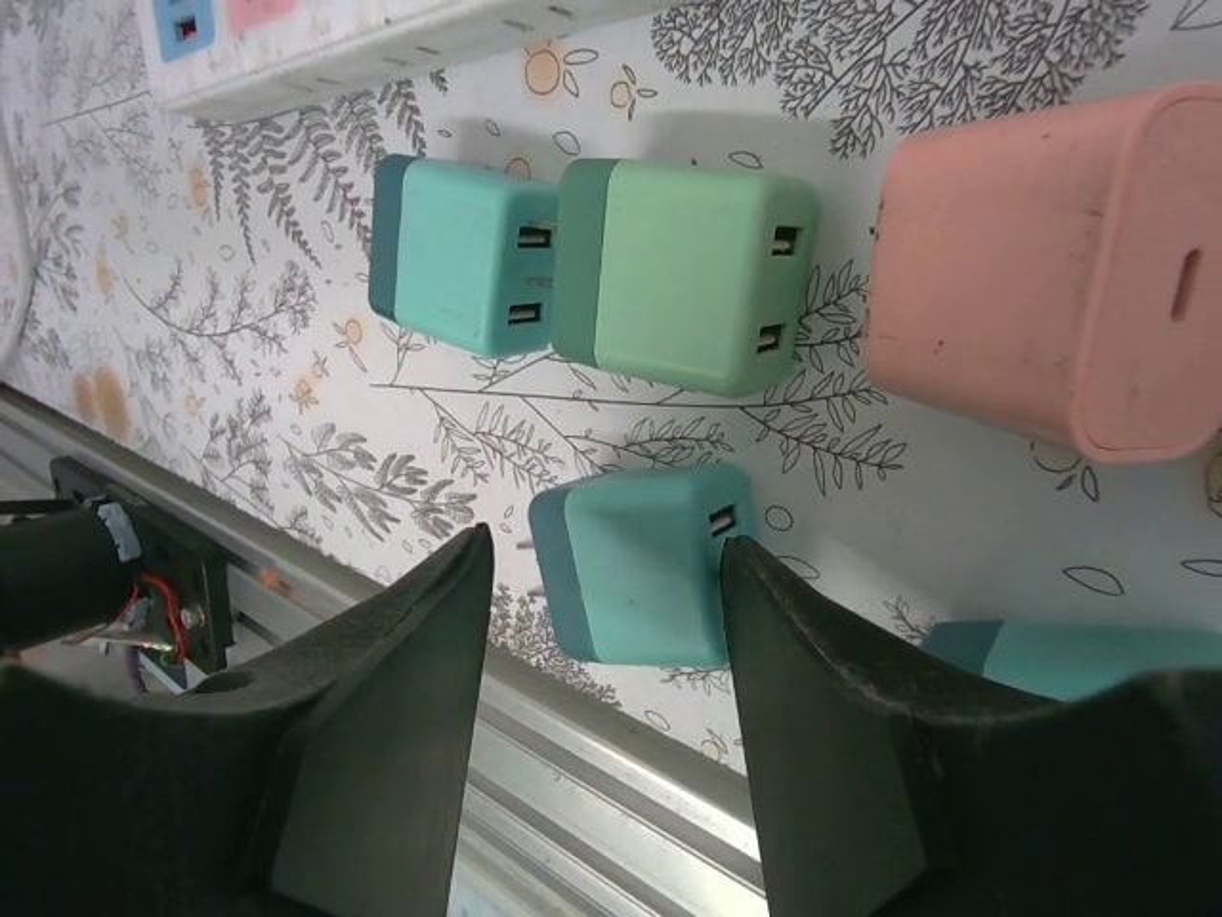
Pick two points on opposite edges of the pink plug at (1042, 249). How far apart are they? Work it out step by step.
Real span: about 4.1 cm
Edge pixels: (1042, 111), (1042, 438)
Span in pixels = 438 - 111 = 327 px
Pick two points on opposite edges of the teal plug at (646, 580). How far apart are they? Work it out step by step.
Real span: about 4.2 cm
Edge pixels: (636, 472), (655, 664)
Span in pixels = sqrt((655 - 636)^2 + (664 - 472)^2) = 193 px
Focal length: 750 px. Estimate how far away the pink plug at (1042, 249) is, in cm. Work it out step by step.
Depth = focal length * real span / span in pixels = 750 * 4.1 / 327 = 9.4 cm
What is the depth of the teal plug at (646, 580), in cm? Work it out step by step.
Depth = focal length * real span / span in pixels = 750 * 4.2 / 193 = 16.3 cm
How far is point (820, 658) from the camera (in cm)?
8.5
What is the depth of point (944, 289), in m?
0.105
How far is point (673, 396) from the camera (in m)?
0.174
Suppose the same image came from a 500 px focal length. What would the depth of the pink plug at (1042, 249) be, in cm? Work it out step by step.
Depth = focal length * real span / span in pixels = 500 * 4.1 / 327 = 6.3 cm
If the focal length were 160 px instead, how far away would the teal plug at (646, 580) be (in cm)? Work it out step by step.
Depth = focal length * real span / span in pixels = 160 * 4.2 / 193 = 3.5 cm
